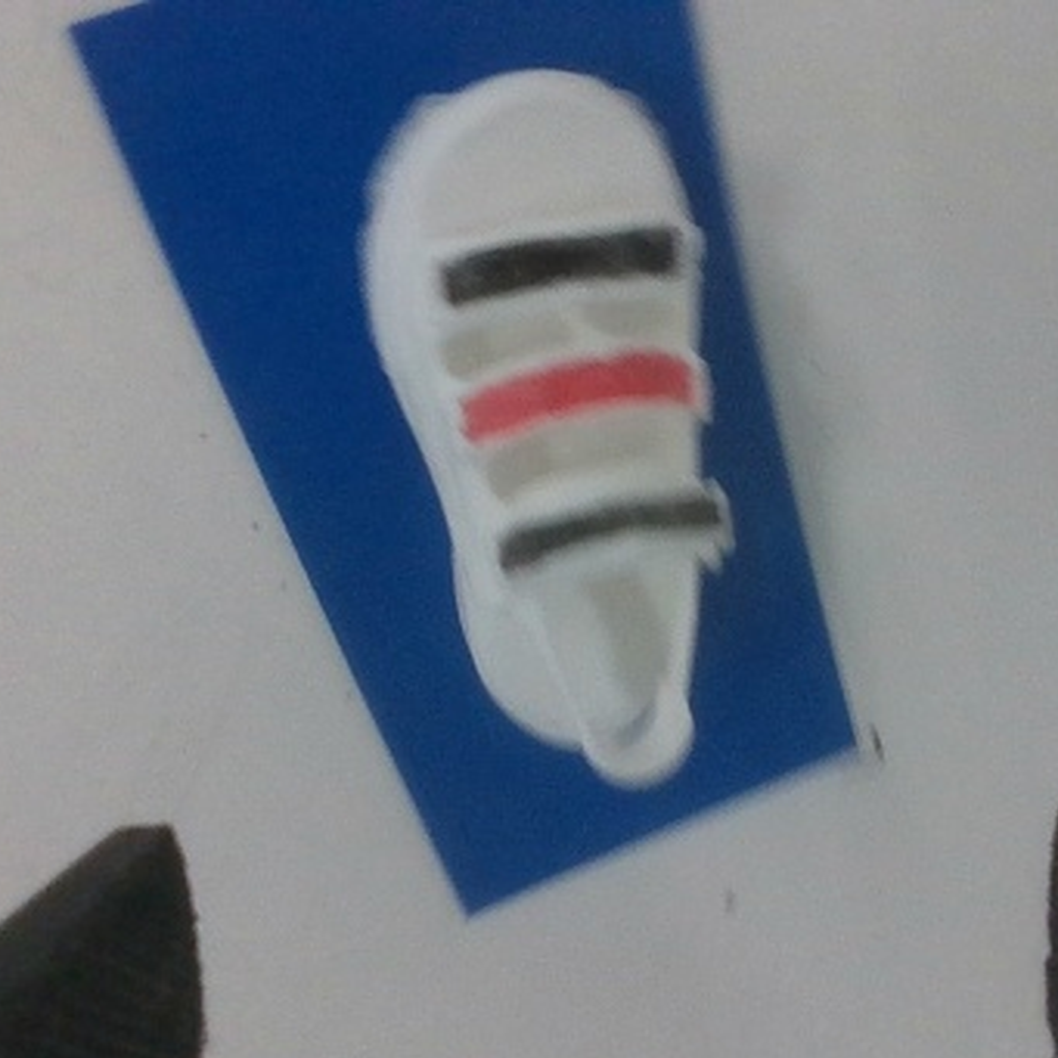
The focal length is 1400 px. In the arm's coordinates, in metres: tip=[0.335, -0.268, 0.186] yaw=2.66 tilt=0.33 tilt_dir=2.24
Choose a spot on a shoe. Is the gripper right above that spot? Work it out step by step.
Shoe: pixel (556, 435)
Spot straight below the gripper: (347, 334)
Error right in the picture ≈ 0.026 m
Error up in the picture ≈ -0.004 m
Picture right, in the arm's axes = (cos(yaw), sin(yaw)) = (cos(2.66), sin(2.66)) = (-0.886, 0.463)
Picture up, in the arm's axes = (-sin(yaw), cos(yaw)) = (-0.463, -0.886)
Move = error right * picture right + error up * picture up = 0.026 * (-0.886, 0.463) + (-0.004) * (-0.463, -0.886) = (-0.021, 0.016) m
Target = tip + move = (0.335, -0.268) + (-0.021, 0.016) = (0.314, -0.252) m
Length of the move = sqrt((-0.021)^2 + 0.016^2) = 0.026 m
Lined up (within 0.02 m)? 0.026 >= 0.02, so no
